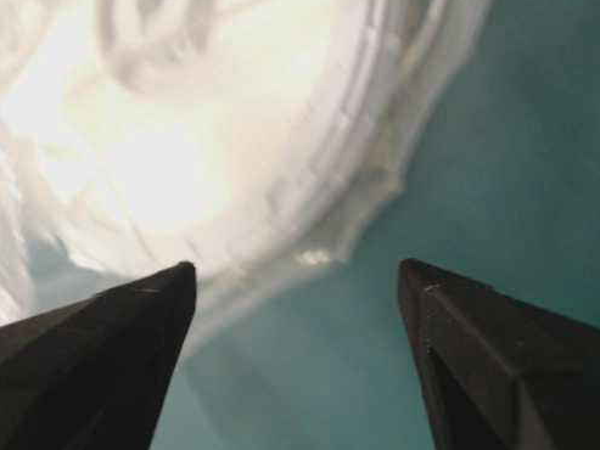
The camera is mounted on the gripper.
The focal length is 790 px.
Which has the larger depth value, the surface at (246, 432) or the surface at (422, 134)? The surface at (246, 432).
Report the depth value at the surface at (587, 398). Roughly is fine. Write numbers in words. Eight centimetres.
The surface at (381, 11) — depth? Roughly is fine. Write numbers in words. Twenty centimetres.
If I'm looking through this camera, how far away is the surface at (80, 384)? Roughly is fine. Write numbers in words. Ten centimetres.
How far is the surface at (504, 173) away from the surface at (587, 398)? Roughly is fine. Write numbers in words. Eleven centimetres.
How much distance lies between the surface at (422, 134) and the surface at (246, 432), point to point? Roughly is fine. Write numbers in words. Eleven centimetres.
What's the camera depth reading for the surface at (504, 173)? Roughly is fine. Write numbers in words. Nineteen centimetres.
